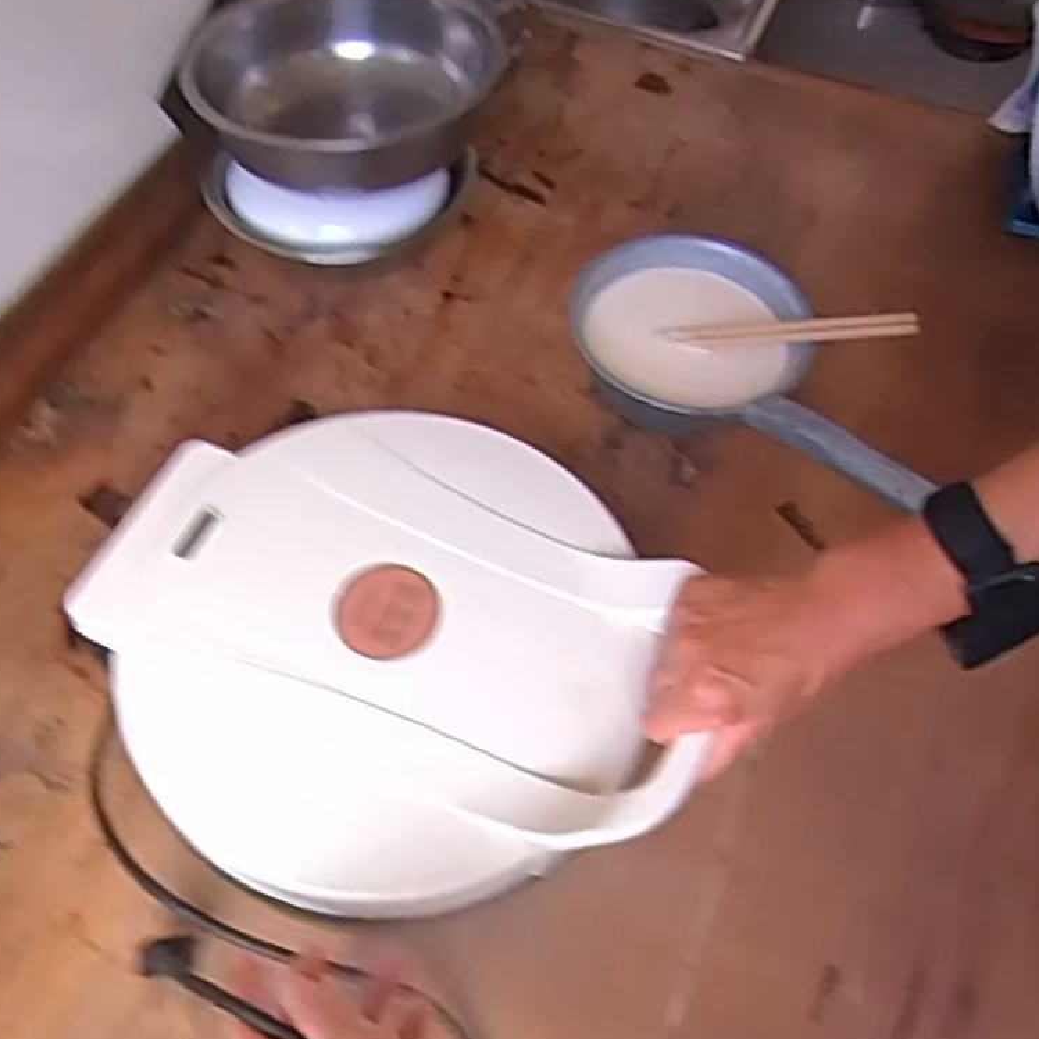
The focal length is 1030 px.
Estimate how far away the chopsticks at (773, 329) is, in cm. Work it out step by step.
Endpoints: (662, 337), (919, 325)
Physical size ≈ 19.4 cm
Apparent size = √((919 − 662)² + (337 − 325)²) = 257 px
Distance from the camera = focal length × physical size / apparent size = 1030 × 19.4 / 257 = 77.8 cm
